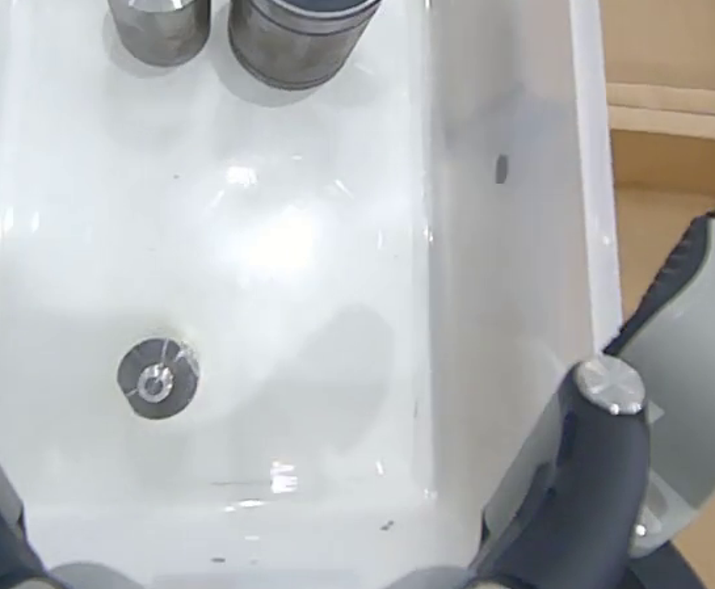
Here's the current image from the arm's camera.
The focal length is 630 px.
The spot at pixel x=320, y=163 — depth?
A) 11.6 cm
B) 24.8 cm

B

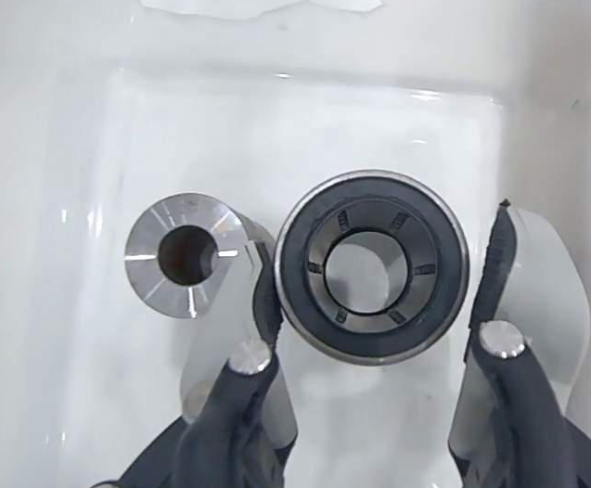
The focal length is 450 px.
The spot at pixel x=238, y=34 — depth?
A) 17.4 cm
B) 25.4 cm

A

